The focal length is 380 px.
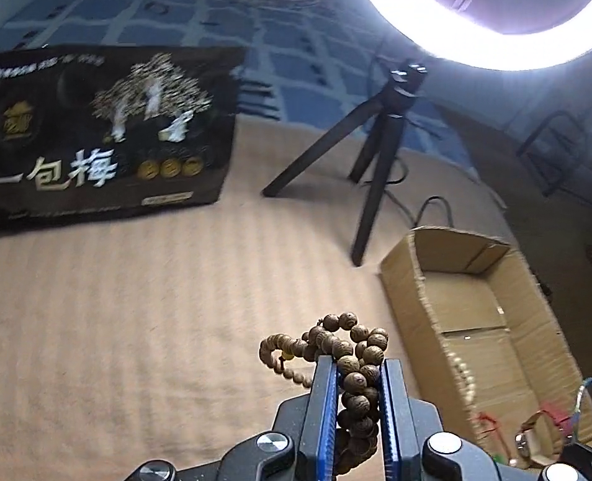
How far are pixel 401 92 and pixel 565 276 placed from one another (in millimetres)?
1336

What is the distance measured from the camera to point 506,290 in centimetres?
40.4

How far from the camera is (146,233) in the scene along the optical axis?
328 millimetres

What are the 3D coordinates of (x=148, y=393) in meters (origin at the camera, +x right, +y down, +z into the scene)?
(-0.108, 0.104, 0.241)

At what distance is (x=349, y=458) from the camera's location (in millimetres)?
103

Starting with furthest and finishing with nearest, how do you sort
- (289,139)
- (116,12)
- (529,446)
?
(116,12)
(289,139)
(529,446)

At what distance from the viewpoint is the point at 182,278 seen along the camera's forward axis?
0.312 m

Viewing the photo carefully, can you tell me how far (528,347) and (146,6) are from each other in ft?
3.099

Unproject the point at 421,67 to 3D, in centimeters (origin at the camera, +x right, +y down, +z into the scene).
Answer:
(10.3, -15.4, 29.8)

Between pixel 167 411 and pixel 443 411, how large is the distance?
0.212 meters

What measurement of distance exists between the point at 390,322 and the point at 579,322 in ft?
3.825

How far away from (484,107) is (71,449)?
220.2 cm

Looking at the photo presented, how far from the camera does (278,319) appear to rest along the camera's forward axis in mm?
317

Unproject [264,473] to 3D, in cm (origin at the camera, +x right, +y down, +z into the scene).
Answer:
(-0.8, 4.7, 6.8)

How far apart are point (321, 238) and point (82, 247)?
9.27 inches

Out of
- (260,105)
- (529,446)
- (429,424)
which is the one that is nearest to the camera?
(429,424)

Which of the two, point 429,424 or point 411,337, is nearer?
point 429,424

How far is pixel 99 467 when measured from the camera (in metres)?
0.194

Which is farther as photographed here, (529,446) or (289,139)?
(289,139)

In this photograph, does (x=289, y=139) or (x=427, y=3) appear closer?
(x=427, y=3)

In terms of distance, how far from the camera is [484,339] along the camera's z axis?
371 millimetres

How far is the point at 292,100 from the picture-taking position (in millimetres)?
594

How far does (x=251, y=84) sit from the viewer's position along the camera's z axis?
58.6 centimetres
